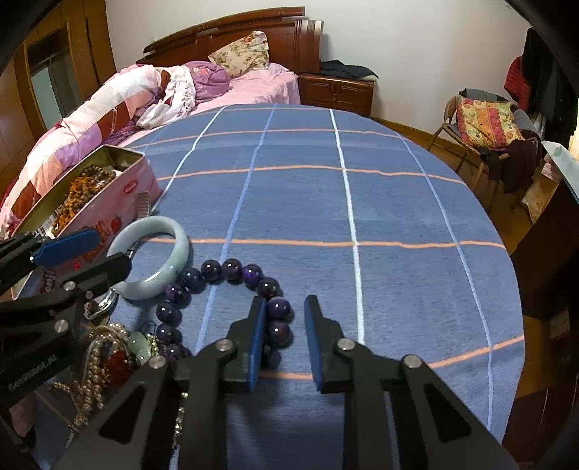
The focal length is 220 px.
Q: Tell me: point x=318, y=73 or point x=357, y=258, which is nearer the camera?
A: point x=357, y=258
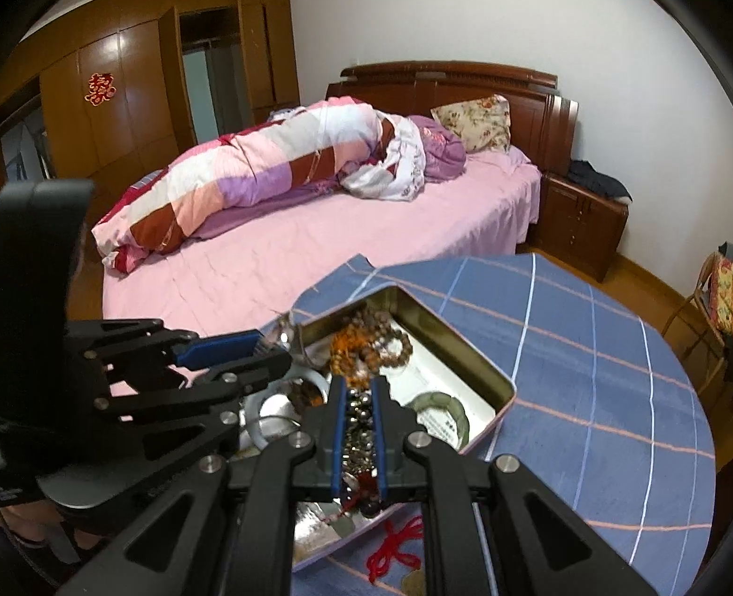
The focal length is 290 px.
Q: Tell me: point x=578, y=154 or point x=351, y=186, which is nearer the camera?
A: point x=351, y=186
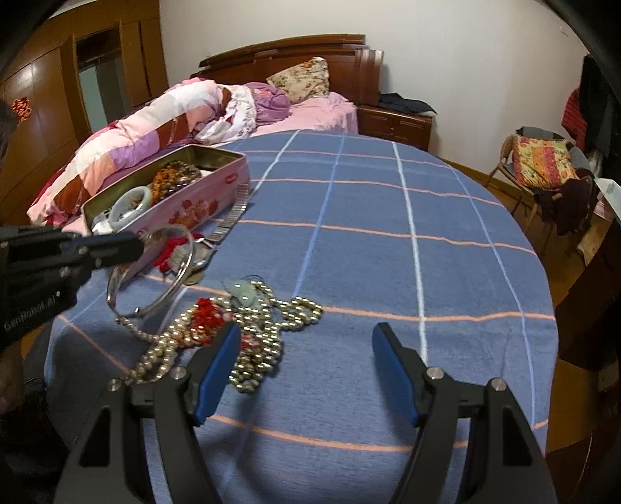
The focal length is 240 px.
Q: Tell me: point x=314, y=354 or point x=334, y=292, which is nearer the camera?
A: point x=314, y=354
